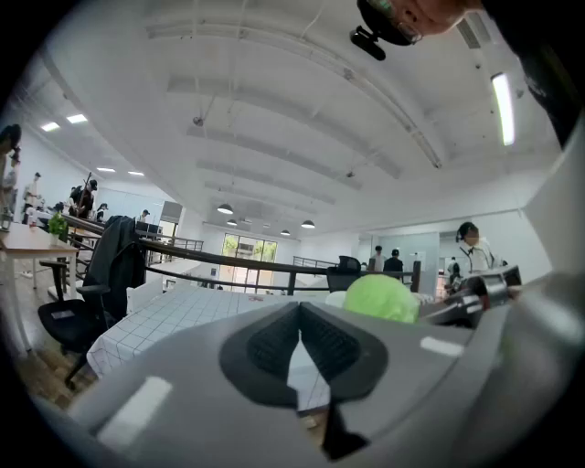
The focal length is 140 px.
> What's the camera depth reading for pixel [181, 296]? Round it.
roughly 0.7 m
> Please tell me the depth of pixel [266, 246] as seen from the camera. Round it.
roughly 6.3 m
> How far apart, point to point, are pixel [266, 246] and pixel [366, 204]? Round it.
roughly 4.5 m
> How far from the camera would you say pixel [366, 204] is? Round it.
roughly 4.2 m
